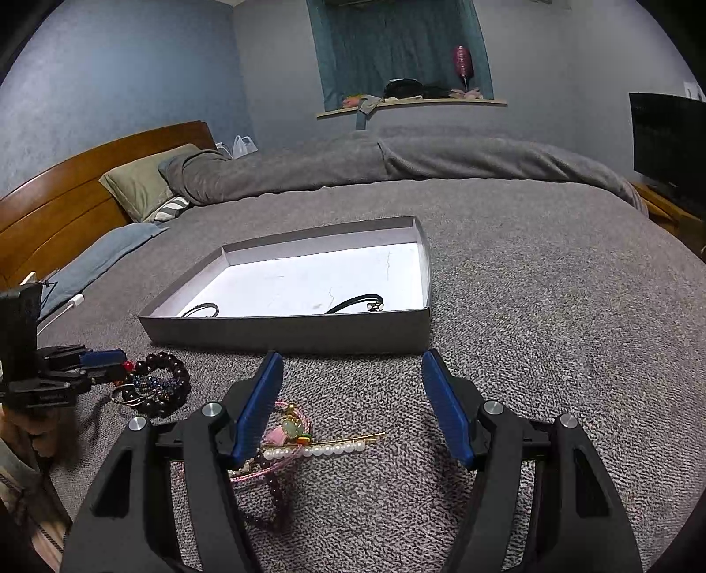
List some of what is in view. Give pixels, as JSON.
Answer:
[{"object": "pink cord bracelet", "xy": [283, 441]}]

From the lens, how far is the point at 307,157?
84.0cm

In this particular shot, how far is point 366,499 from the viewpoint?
10.3cm

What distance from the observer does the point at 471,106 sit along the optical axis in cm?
166.2

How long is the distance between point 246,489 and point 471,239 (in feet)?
1.110

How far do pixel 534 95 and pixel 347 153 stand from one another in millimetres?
2000

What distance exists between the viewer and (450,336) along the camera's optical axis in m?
0.183

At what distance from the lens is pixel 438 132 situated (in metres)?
1.047

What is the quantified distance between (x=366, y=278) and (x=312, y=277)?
0.065 m

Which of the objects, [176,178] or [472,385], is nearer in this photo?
[472,385]

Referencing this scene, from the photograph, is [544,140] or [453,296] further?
[544,140]

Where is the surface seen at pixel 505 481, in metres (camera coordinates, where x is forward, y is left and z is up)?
(0.044, -0.037, -0.045)

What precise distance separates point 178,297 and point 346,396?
0.869 feet

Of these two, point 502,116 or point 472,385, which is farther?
point 502,116

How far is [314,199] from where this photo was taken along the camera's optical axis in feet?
2.197

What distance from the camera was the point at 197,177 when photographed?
1.046 metres

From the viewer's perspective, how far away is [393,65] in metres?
2.012

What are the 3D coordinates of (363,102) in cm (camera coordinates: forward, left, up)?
(187.0, -11.8, 154.8)
